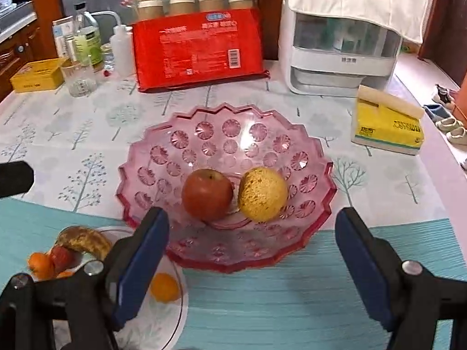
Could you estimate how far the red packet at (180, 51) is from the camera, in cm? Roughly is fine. 56
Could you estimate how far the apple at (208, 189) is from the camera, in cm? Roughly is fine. 34
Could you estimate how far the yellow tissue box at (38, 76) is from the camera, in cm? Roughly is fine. 59
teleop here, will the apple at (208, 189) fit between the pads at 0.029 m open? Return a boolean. false
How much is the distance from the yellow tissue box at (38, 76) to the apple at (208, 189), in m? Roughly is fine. 0.63
